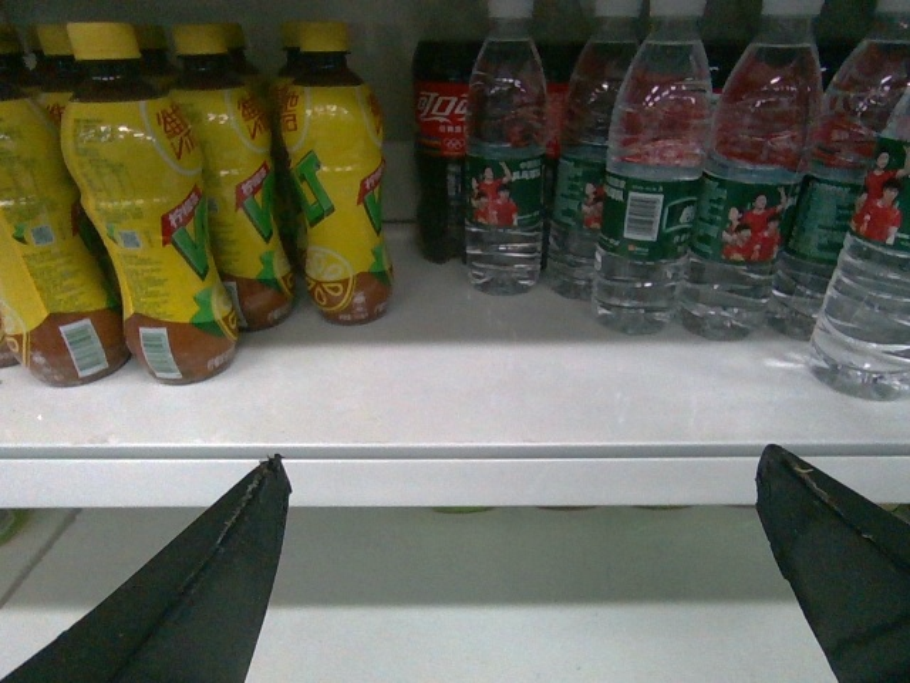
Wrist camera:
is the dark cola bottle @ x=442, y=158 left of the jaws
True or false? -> true
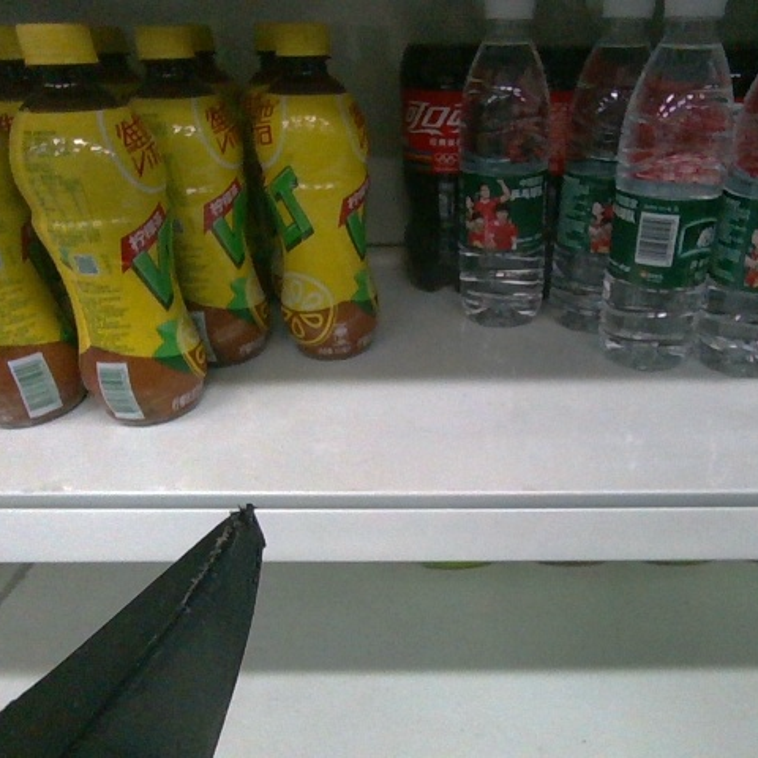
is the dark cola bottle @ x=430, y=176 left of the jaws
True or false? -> true
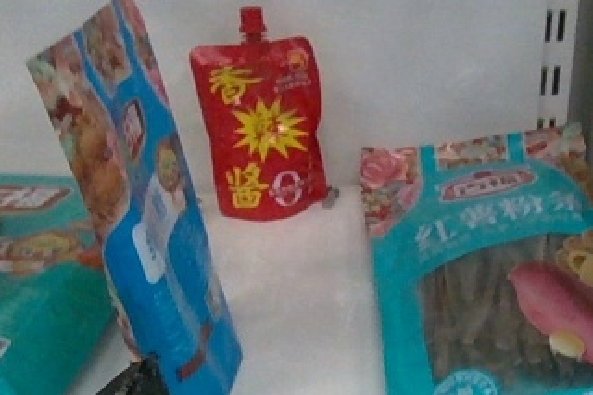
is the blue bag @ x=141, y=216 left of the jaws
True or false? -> true
